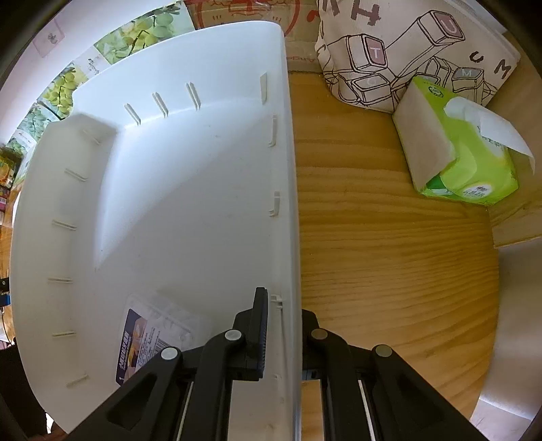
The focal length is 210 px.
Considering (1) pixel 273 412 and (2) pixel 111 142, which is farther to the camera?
(2) pixel 111 142

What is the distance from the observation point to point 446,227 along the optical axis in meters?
0.15

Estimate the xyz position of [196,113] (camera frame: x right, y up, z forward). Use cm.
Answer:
(-7.8, 12.6, 17.6)

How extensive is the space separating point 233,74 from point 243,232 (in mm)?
146

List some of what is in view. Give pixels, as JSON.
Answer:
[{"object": "canvas bag", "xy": [407, 51]}]

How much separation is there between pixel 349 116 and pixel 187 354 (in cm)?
22.8

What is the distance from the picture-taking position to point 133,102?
0.496 feet

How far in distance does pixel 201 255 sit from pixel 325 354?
11.7 centimetres

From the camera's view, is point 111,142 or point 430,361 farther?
point 111,142

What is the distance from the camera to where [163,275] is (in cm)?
15.1

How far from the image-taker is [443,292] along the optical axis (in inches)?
5.57

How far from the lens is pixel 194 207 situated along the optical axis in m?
0.16

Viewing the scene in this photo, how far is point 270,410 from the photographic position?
0.12 m

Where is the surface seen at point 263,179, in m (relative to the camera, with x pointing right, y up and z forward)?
(-0.007, 0.047, 0.164)

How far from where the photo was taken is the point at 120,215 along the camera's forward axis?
0.534 feet

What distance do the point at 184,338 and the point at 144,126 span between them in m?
0.22

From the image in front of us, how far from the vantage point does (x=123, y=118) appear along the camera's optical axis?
0.17 metres
